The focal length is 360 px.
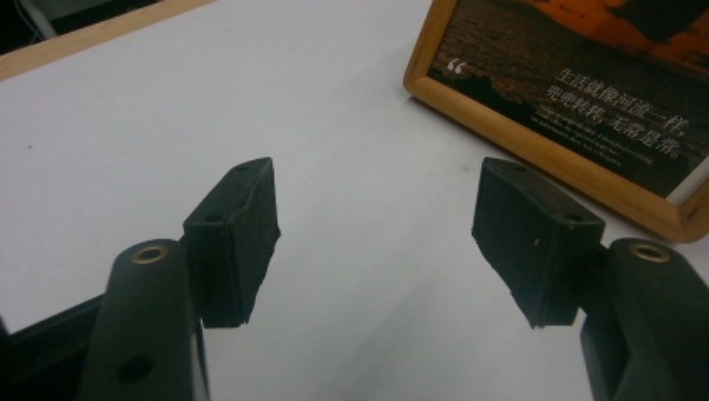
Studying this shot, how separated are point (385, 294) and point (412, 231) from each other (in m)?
0.036

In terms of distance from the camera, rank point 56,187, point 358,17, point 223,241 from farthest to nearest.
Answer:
1. point 358,17
2. point 56,187
3. point 223,241

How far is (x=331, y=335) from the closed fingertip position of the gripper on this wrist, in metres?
0.072

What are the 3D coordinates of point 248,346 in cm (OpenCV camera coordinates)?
(-4.2, 5.8, 14.3)

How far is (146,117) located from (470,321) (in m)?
0.229

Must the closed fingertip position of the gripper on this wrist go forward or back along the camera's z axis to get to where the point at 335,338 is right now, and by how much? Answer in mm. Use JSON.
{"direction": "forward", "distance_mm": 38}

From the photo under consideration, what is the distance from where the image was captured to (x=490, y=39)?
19.9cm

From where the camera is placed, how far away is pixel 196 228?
0.243 feet

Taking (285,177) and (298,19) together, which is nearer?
(285,177)

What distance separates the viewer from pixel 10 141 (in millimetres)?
224

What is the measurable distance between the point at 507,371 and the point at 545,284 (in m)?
0.074

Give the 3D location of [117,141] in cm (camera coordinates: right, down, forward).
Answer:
(-14.6, -3.7, 22.2)

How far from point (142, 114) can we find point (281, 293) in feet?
0.548

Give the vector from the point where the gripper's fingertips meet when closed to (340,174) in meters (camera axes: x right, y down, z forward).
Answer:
(-0.013, -0.010, 0.094)

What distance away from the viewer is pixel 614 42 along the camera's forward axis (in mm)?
167

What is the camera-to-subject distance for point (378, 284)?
16.0 centimetres

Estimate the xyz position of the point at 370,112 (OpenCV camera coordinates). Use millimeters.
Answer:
(10, -57, 237)

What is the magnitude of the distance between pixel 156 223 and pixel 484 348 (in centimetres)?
16.3

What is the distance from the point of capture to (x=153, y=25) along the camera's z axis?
321mm

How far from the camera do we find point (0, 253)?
172 millimetres

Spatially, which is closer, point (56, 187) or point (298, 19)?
point (56, 187)

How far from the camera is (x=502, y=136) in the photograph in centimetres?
20.2

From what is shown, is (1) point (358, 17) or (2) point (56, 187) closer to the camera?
(2) point (56, 187)

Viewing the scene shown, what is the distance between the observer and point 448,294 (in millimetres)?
156

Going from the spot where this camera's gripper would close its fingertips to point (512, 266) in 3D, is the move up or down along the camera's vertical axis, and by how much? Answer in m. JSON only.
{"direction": "down", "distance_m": 0.021}

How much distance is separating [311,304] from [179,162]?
0.119 m

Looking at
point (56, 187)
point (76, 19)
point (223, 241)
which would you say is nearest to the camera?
point (223, 241)
